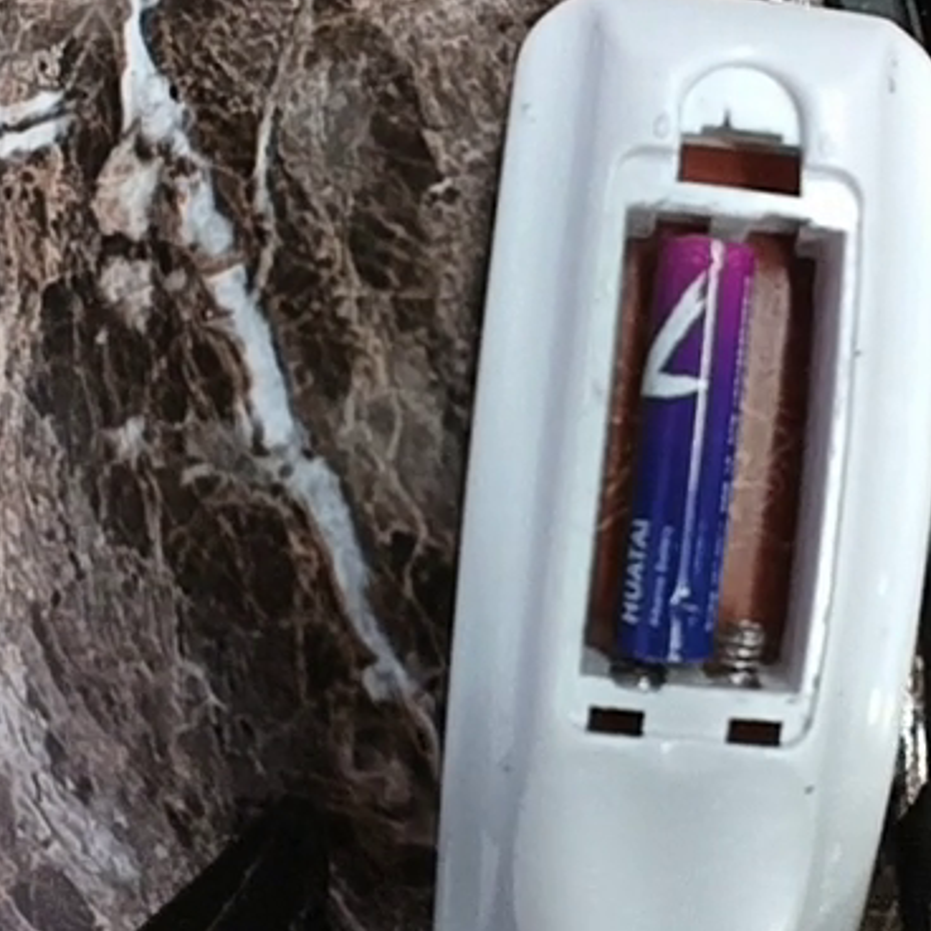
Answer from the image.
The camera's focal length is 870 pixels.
Prompt: how much do we translate the arm in the plane perpendicular to the gripper's axis to target the remote control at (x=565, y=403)
No need to be exact.
Response: 0 inches left, then 2 inches up

Prompt: How should I move — left/right, up/down — so the gripper aims at the purple battery? No need to be exact.
Response: 0 inches right, then 2 inches up

